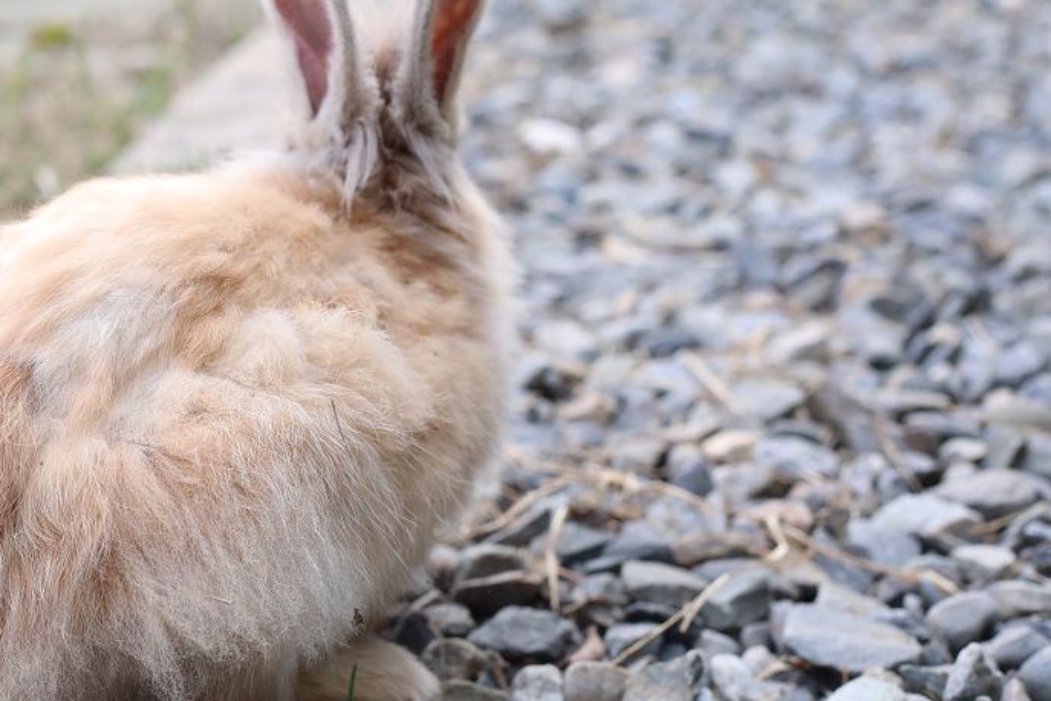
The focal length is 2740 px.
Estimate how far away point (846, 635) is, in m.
1.075
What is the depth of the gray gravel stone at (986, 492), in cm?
116.6
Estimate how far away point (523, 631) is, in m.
1.105
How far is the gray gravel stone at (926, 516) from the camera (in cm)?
115.7
